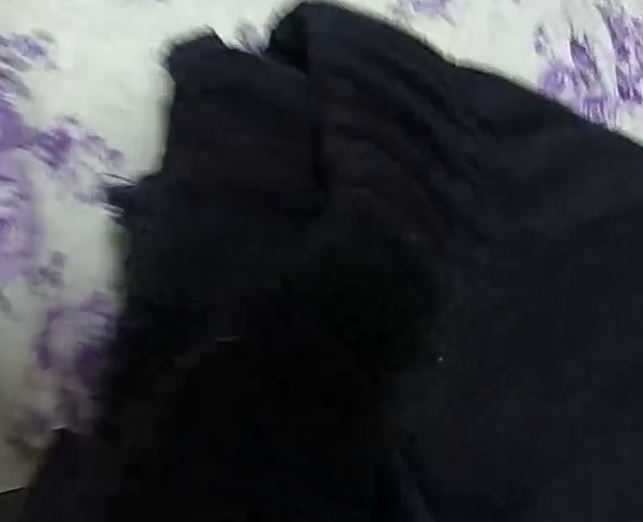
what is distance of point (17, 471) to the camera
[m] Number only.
0.097
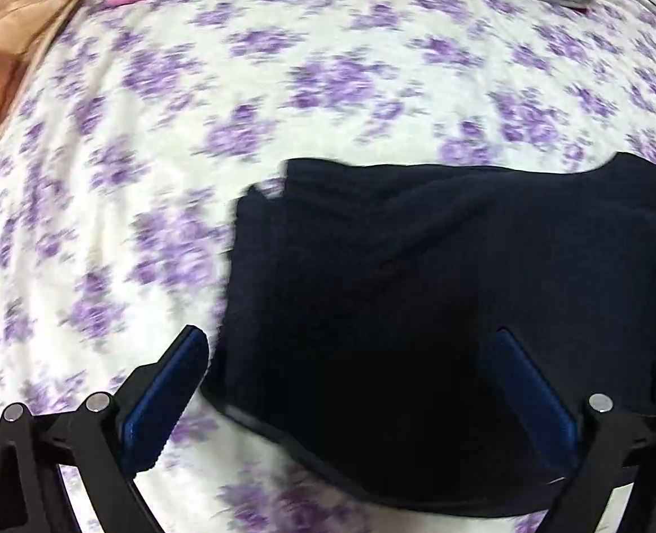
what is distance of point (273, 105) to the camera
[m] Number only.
0.221
